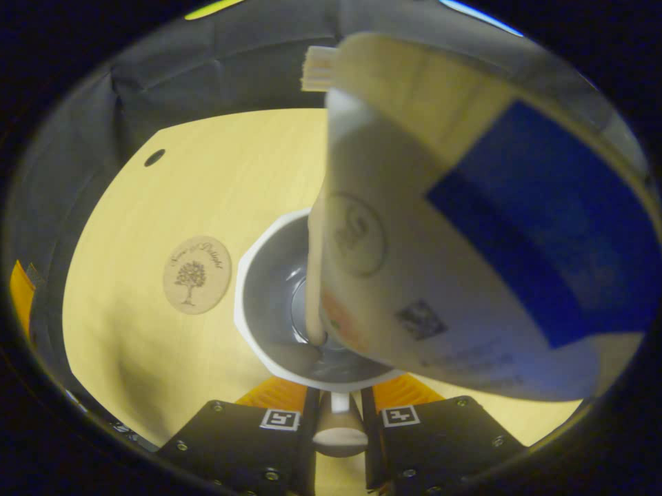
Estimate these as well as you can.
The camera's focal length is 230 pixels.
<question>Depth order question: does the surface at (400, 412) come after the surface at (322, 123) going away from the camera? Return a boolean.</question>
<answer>false</answer>
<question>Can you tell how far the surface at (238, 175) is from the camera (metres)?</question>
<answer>about 0.303 meters</answer>
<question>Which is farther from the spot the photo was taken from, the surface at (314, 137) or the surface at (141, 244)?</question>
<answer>the surface at (314, 137)</answer>
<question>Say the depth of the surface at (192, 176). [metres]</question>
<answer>about 0.317 meters</answer>
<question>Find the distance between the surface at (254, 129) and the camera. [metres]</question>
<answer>about 0.369 meters</answer>
